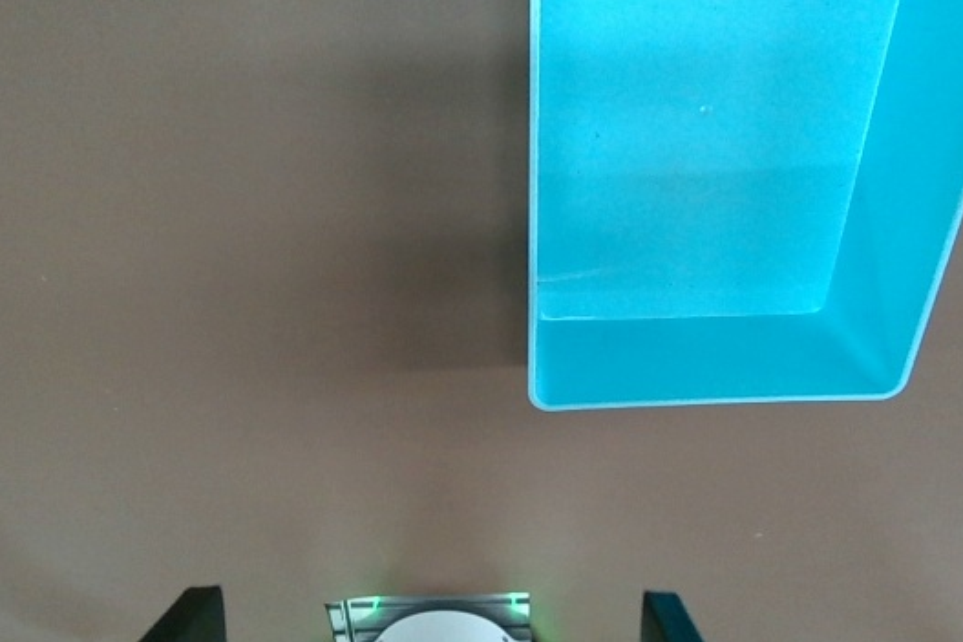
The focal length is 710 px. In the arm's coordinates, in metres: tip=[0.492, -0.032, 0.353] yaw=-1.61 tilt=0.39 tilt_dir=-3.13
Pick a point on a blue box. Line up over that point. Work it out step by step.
Blue box: at (768, 85)
Spot straight below the gripper: (454, 187)
Error right in the picture ~ 0.201 m
Error up in the picture ~ 0.064 m
Picture right, in the arm's axes = (cos(yaw), sin(yaw)) = (cos(-1.61), sin(-1.61)) = (-0.039, -0.999)
Picture up, in the arm's axes = (-sin(yaw), cos(yaw)) = (0.999, -0.039)
Move = error right * picture right + error up * picture up = 0.201 * (-0.039, -0.999) + 0.064 * (0.999, -0.039) = (0.056, -0.203) m
Goal = tip + move = (0.492, -0.032) + (0.056, -0.203) = (0.548, -0.235) m
Distance to move = sqrt(0.056**2 + (-0.203)**2) = 0.211 m
Lined up before the move (within 0.02 m)? 0.211 >= 0.02, so no
